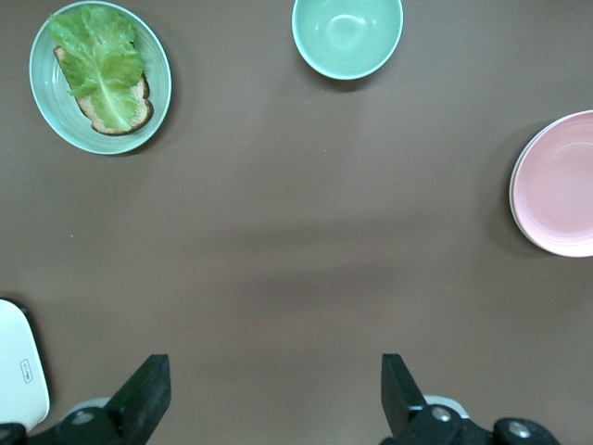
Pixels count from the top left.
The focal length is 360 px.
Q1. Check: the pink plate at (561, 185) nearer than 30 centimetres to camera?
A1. Nope.

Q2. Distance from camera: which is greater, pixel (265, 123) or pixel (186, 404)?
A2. Pixel (186, 404).

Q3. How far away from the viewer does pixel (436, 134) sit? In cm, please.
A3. 50.3 centimetres.

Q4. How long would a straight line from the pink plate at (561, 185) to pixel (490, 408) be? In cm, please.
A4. 36.9 centimetres.

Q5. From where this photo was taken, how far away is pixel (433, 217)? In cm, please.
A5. 52.6 centimetres.

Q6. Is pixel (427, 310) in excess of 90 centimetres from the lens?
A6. Nope.

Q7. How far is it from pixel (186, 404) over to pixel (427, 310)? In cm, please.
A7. 43.4 centimetres.

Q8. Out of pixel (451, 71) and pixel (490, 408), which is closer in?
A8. Pixel (451, 71).

